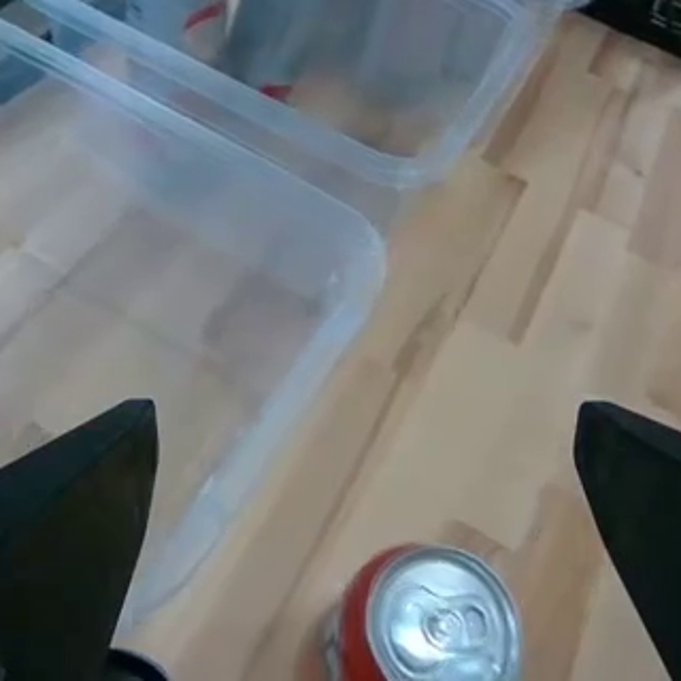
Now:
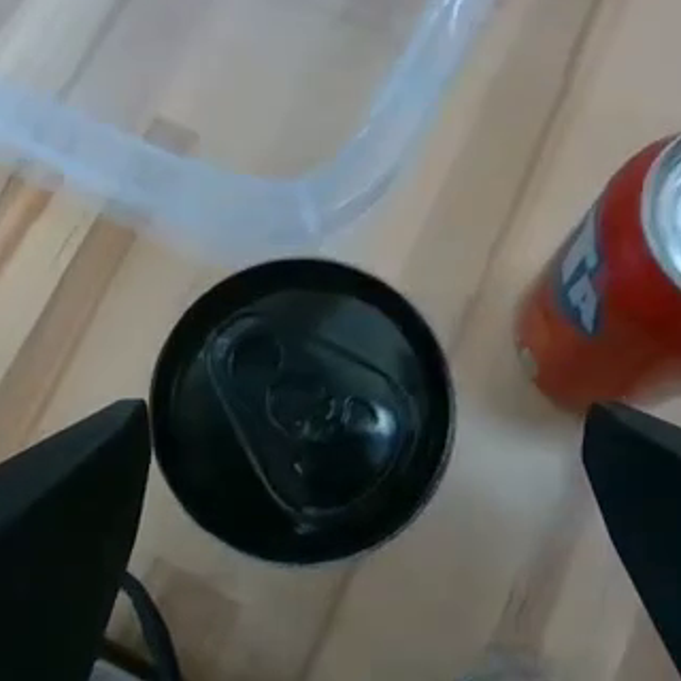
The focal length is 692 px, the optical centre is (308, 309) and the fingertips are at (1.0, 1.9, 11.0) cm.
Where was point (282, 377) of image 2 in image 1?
out of view
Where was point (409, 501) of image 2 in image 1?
out of view
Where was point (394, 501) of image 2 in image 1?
out of view
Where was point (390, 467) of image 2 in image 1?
out of view
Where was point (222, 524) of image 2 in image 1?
out of view
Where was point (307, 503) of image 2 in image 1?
out of view
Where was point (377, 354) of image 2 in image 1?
out of view
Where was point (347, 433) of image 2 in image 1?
out of view
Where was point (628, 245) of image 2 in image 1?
[357, 633]
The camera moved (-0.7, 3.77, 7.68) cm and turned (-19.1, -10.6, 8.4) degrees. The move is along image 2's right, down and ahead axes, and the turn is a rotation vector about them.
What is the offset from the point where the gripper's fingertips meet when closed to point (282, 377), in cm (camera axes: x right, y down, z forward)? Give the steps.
Match in image 1: out of view, so can't triangulate
Depth: about 12.3 cm
Right of the camera = (x - centre x) * depth / focal length = (282 - 308) * 12.3 / 692 = -0.5 cm
Down from the camera = (y - centre y) * depth / focal length = (377 - 309) * 12.3 / 692 = 1.2 cm
Offset = (right, down, depth) - fingertips = (-0.5, 1.2, 12.3) - (1.0, 1.9, 11.0) = (-1.5, -0.7, 1.3) cm
If I closed now, would that point be between the fingertips? maybe
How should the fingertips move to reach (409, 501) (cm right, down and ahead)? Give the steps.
Match in image 1: out of view, so can't triangulate
Depth: about 11.7 cm
Right of the camera = (x - centre x) * depth / focal length = (409 - 308) * 11.7 / 692 = 1.7 cm
Down from the camera = (y - centre y) * depth / focal length = (501 - 309) * 11.7 / 692 = 3.2 cm
Offset = (right, down, depth) - fingertips = (1.7, 3.2, 11.7) - (1.0, 1.9, 11.0) = (0.7, 1.3, 0.7) cm
If I closed now, would that point be between the fingertips? maybe
